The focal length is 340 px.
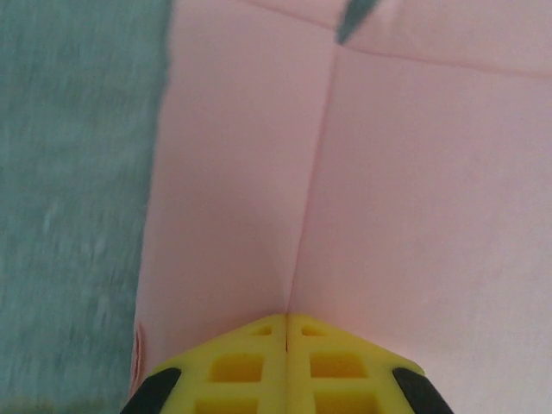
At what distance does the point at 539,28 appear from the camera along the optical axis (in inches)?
3.82

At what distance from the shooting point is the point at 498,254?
4.20 inches

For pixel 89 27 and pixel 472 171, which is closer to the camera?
pixel 89 27

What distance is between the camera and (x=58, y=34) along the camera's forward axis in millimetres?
72

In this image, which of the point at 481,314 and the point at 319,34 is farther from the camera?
the point at 481,314

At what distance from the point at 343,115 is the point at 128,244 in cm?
6.4

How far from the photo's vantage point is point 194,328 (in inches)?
3.52

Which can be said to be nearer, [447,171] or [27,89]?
[27,89]

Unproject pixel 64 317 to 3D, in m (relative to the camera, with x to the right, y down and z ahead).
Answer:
(-0.053, 0.027, 0.082)

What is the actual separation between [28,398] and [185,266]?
5.0cm

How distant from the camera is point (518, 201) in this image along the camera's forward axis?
10.5 centimetres

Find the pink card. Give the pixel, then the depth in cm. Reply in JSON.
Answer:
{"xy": [259, 172], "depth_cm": 8.7}

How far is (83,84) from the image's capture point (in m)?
0.075

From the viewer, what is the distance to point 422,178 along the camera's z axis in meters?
0.097

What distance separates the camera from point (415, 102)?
93 mm

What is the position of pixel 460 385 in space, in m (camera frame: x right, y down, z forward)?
(0.060, 0.060, 0.112)

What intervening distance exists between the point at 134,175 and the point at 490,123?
9.9cm

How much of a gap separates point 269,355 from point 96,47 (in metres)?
0.076
